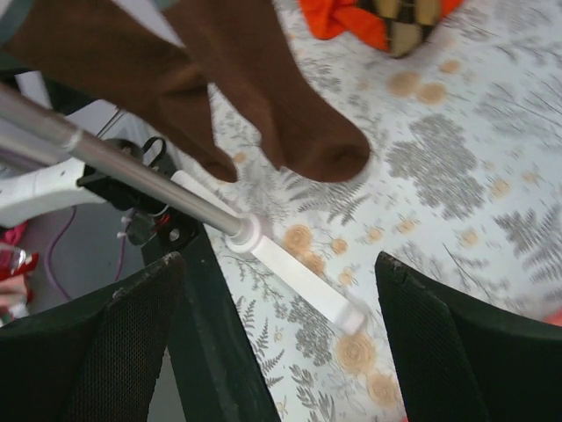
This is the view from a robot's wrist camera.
If a crop mistakenly cut the pole seen at (38, 120) out of the photo, which half was kept, left or right?
Right

Seen from the wrist camera, if a straight sideways move brings the gripper against the brown sock seen at (86, 44), which side of the brown sock seen at (86, 44), left or right, gets touched?
Right

Is the pole seen at (38, 120) most distant from the left or right edge of the photo?
Right

